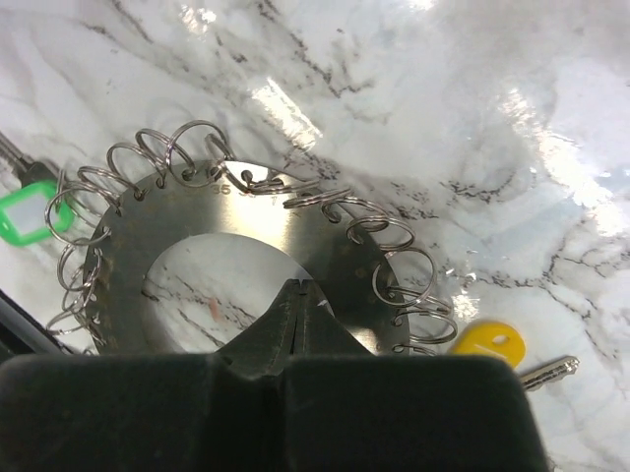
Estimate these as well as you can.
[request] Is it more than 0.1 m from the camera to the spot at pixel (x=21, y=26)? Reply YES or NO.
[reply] YES
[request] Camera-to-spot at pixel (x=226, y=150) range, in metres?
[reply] about 0.14 m
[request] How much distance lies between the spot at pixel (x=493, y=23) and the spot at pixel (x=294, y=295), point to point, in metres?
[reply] about 0.10 m
